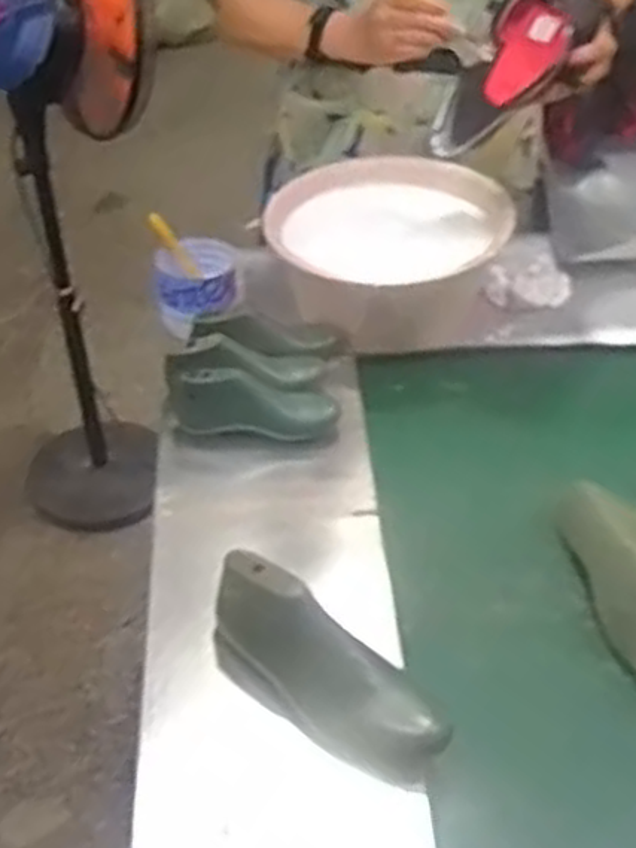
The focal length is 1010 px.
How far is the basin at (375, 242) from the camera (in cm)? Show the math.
Edges: (262, 230), (515, 230)
Physical size ≈ 33.9 cm
Size in the image = 515 - 262 = 253 px
Depth = focal length · physical size / size in the image = 1010 · 33.9 / 253 = 135.3 cm
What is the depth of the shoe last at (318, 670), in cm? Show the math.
Edges: (219, 582), (428, 770)
Physical size ≈ 24.5 cm
Size in the image = √((428 - 219)² + (770 - 582)²) = 281 px
Depth = focal length · physical size / size in the image = 1010 · 24.5 / 281 = 88.1 cm
